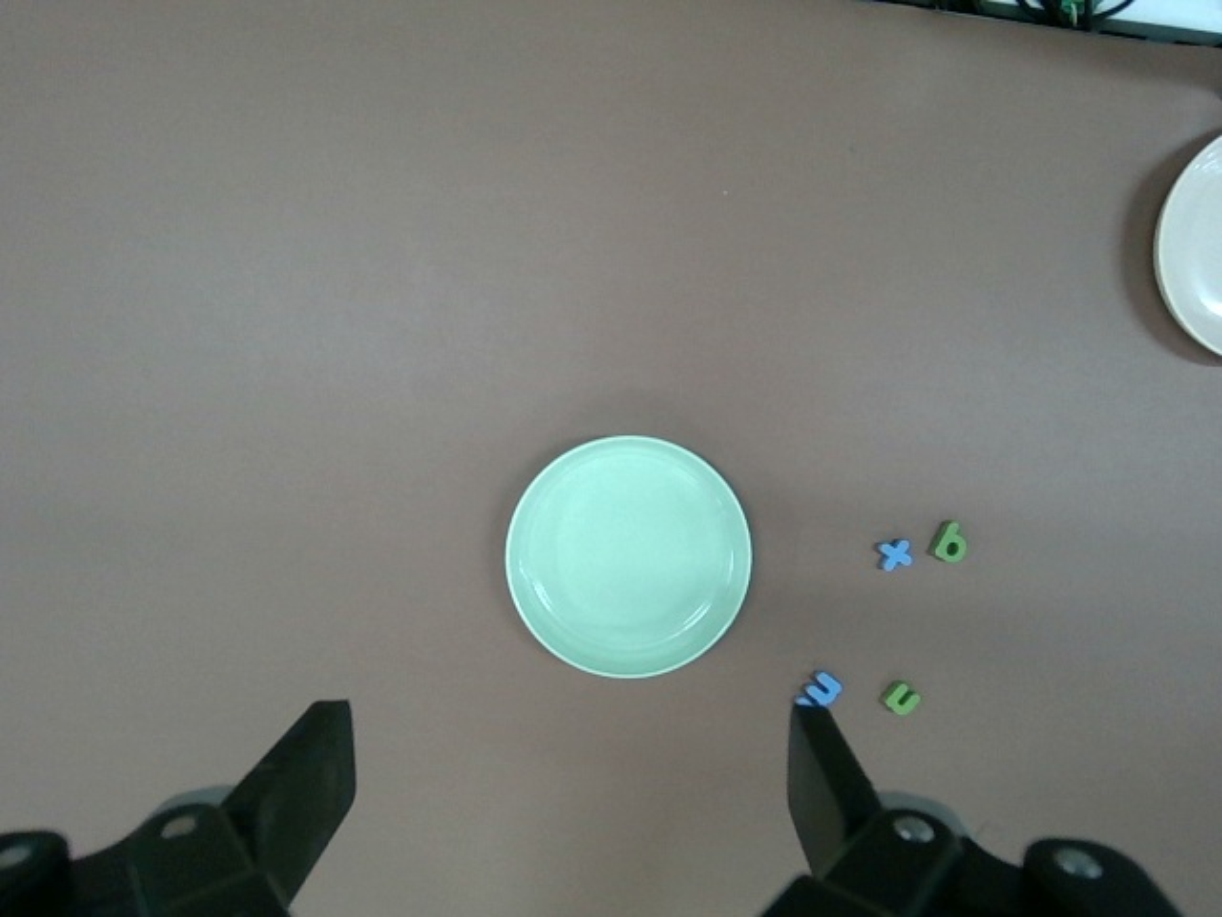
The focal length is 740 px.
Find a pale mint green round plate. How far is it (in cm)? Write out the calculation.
Location: (627, 556)
Opposite edges: (505, 556), (753, 556)
Apparent size = 753 - 505 = 248 px
True size ≈ 20.2 cm
Distance = focal length * true size / apparent size = 740 * 20.2 / 248 = 60.3 cm
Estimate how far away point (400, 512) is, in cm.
62.1
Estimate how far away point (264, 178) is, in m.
0.596
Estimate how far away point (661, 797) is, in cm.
64.6
